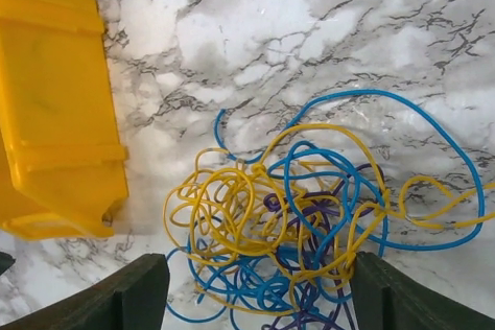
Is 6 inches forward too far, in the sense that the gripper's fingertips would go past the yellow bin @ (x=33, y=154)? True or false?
True
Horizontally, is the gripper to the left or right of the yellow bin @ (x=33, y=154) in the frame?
right
